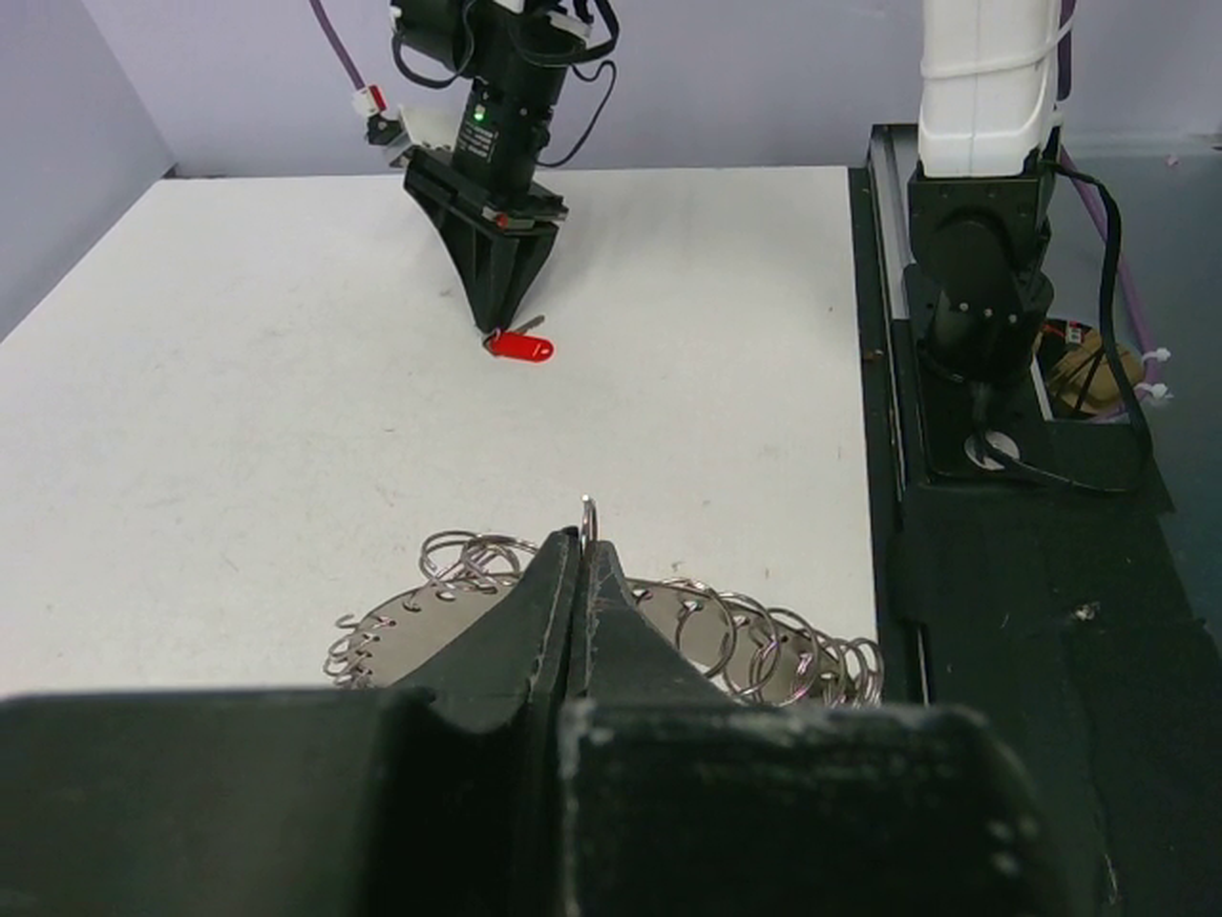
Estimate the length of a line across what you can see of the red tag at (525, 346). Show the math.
Actual size ≈ 4.9 cm
Edge pixels: (488, 341), (552, 351)
Apparent size = sqrt((552 - 488)^2 + (351 - 341)^2) = 65 px
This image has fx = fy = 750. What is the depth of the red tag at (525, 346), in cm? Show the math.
Depth = focal length * actual size / apparent size = 750 * 4.9 / 65 = 56.5 cm
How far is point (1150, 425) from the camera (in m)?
0.444
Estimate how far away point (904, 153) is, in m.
0.657
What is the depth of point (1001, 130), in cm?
36.0
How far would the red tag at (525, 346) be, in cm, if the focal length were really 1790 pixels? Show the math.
Depth = focal length * actual size / apparent size = 1790 * 4.9 / 65 = 134.9 cm
